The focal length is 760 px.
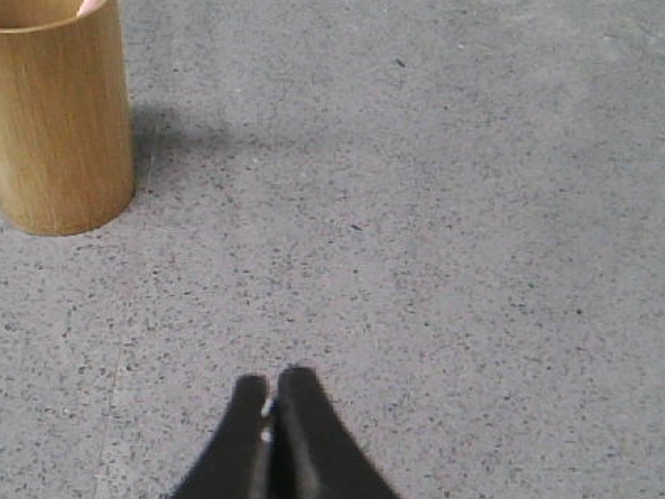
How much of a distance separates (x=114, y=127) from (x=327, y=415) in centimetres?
31.2

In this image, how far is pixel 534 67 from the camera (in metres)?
0.569

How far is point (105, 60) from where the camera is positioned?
34.9 centimetres

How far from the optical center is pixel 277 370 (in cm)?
36.6

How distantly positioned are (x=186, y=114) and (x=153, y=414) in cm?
22.0

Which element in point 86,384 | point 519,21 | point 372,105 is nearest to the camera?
point 86,384

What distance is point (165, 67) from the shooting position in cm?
52.5

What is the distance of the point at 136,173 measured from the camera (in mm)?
449

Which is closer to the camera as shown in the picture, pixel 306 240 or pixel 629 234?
pixel 306 240

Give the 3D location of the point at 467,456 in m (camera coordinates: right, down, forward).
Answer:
(0.059, 0.091, 0.349)

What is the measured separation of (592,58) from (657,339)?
26.0 centimetres

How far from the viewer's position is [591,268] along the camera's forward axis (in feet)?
1.425

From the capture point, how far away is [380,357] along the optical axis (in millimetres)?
378

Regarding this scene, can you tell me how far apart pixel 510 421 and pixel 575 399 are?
36 mm

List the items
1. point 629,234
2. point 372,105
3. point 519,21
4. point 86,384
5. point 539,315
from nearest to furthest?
1. point 86,384
2. point 539,315
3. point 629,234
4. point 372,105
5. point 519,21

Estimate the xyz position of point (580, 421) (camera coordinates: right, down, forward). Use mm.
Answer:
(113, 78, 367)

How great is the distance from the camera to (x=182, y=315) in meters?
0.382

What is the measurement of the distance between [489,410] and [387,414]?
0.158ft

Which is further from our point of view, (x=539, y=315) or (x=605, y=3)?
(x=605, y=3)

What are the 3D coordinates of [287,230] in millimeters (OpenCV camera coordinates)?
(-25, -11, 431)

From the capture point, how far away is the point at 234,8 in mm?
586

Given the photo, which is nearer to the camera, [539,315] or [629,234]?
[539,315]

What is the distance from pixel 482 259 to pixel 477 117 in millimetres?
130
